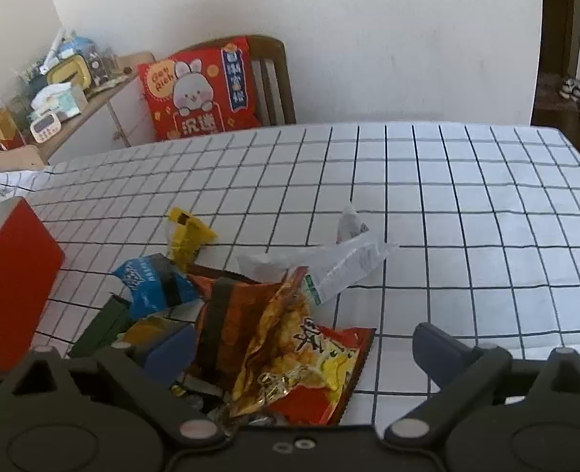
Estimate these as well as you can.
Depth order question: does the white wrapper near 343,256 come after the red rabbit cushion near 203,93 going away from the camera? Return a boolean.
False

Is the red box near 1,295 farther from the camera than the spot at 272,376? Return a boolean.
True

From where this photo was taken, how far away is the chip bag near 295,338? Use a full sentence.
From the viewpoint of this photo, the chip bag near 295,338 is 7.4 inches away.

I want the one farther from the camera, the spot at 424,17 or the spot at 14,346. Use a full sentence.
Out of the spot at 424,17 and the spot at 14,346, the one further from the camera is the spot at 424,17.

